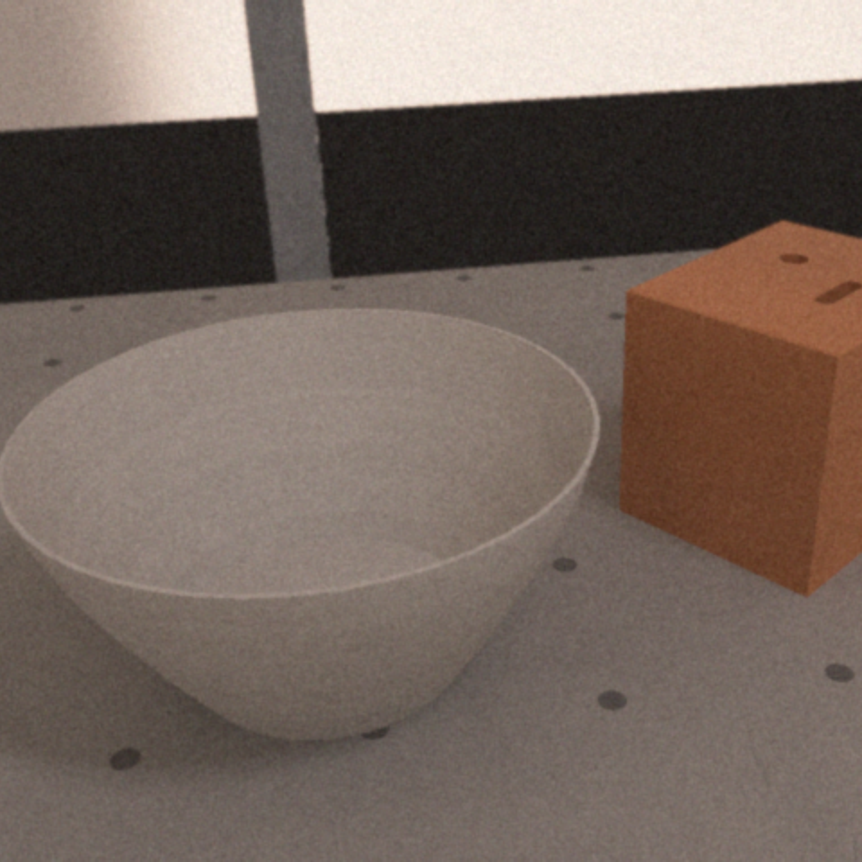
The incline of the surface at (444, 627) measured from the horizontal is 65 deg.
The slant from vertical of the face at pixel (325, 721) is 32 deg.
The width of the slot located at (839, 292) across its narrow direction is 0.5 centimetres.
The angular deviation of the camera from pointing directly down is 62 deg.
